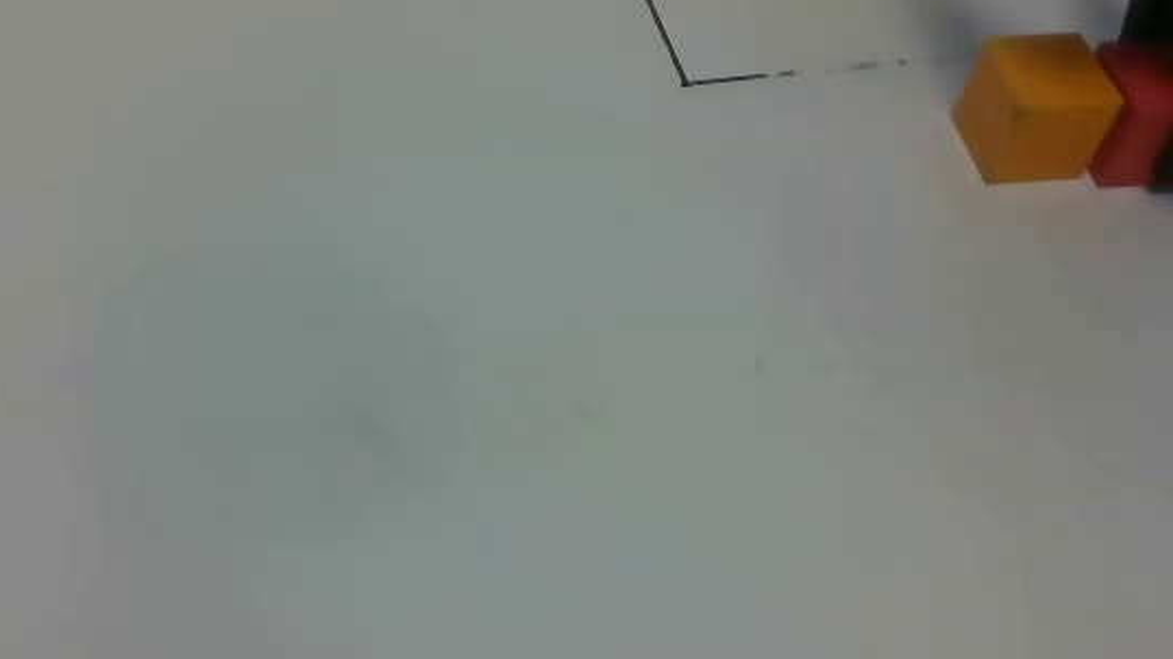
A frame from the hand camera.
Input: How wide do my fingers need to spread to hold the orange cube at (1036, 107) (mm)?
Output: roughly 62 millimetres
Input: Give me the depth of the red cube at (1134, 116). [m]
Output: roughly 0.498 metres
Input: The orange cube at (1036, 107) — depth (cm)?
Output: roughly 49.4 centimetres
